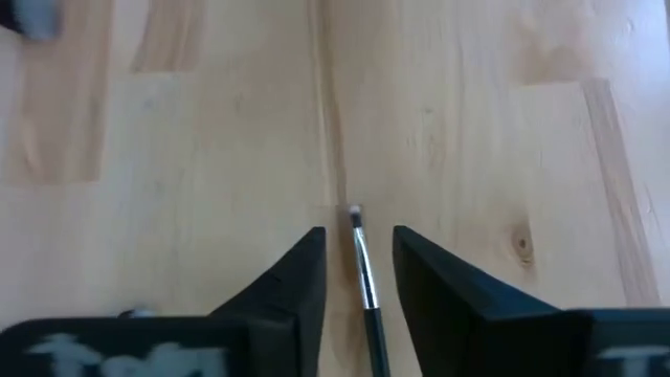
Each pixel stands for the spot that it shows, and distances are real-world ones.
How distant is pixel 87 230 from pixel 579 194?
0.652 feet

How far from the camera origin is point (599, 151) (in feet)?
0.449

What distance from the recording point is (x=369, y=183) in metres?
0.138

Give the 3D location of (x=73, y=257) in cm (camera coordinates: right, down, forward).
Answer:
(-10.5, 2.9, 13.6)

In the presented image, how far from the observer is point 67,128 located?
0.482ft

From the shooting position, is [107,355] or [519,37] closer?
[107,355]

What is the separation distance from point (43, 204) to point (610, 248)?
0.228 meters

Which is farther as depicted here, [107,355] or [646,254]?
[646,254]

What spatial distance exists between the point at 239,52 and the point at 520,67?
12.3 centimetres

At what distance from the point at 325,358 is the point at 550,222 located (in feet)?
0.332

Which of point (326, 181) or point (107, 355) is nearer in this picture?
point (107, 355)

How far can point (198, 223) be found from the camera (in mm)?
137

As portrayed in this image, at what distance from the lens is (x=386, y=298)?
12.9 centimetres

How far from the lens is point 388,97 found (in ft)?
0.474

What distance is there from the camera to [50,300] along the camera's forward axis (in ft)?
0.437

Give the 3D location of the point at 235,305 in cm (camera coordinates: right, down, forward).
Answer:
(-1.7, 2.1, 6.1)

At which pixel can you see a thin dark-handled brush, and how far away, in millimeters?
[365,285], 130 millimeters

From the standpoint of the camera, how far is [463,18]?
150 mm
